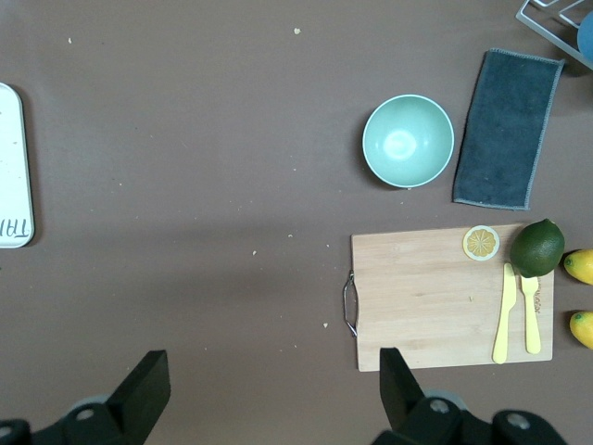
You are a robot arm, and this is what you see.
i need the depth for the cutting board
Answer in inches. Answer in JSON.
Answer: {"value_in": 23.3}
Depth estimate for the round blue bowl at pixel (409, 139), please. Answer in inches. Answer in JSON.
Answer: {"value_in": 22.1}
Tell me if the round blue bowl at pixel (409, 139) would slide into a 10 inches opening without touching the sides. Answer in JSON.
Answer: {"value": true}
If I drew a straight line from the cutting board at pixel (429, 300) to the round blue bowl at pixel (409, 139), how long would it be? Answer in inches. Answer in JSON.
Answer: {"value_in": 10.4}
